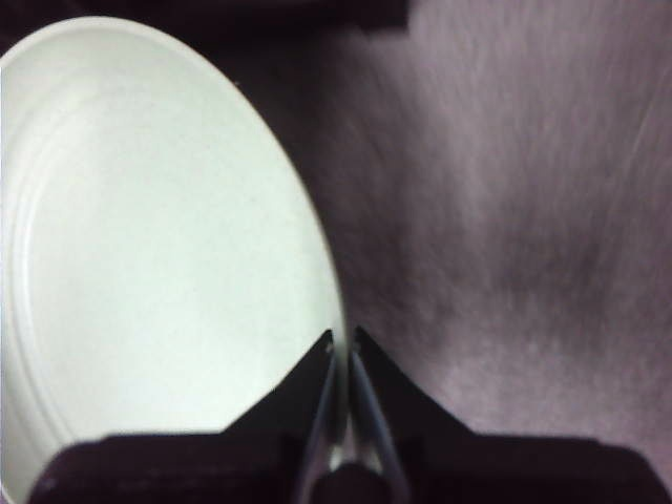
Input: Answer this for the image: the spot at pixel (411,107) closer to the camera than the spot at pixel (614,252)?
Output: No.
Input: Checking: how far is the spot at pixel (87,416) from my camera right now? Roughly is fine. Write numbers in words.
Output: Eight inches.
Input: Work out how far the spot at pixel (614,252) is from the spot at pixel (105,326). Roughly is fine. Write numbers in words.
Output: Seven inches.
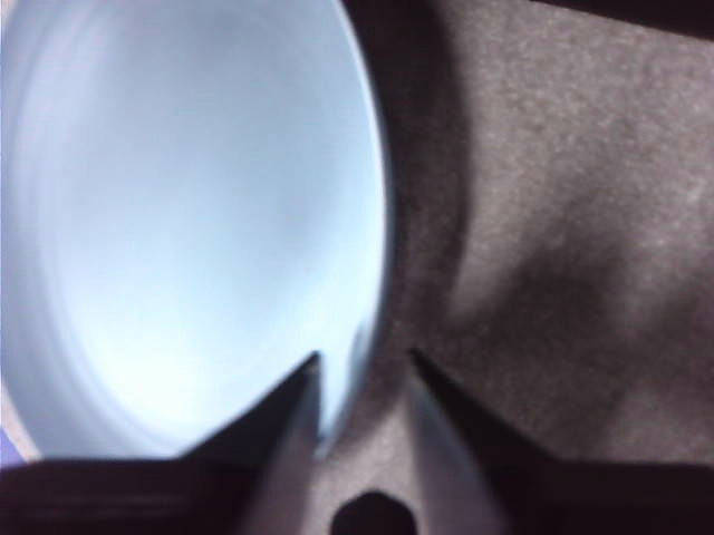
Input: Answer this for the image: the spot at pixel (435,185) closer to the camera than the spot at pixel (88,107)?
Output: Yes.
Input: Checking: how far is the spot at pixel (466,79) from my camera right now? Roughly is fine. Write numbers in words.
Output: Five inches.
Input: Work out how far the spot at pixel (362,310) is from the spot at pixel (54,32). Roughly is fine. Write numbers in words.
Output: Seven inches.
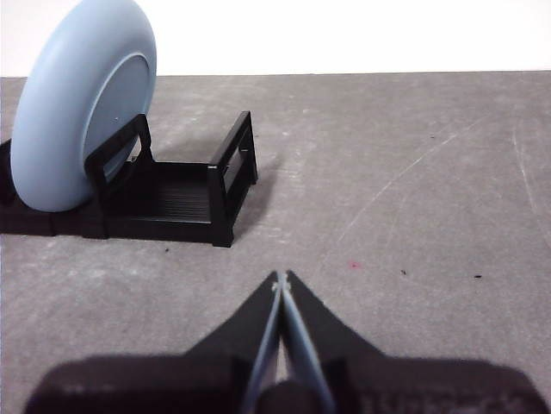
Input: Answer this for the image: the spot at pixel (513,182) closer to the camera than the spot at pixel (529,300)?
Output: No.
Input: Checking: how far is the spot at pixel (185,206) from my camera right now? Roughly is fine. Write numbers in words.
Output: Fifteen inches.
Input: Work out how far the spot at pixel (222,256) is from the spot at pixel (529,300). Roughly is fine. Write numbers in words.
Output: Nine inches.
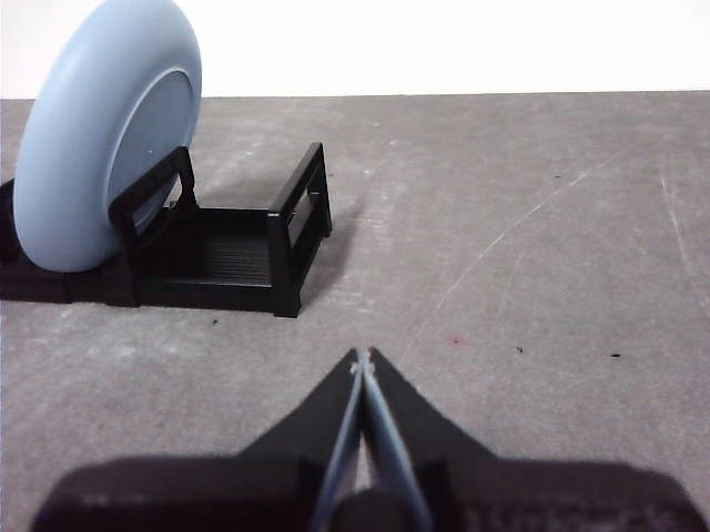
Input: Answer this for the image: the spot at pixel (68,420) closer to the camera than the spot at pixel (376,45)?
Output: Yes.
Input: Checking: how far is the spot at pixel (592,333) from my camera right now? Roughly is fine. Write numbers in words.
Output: Twelve inches.
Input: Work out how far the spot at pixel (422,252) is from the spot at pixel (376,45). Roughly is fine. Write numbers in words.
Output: Eighteen inches.
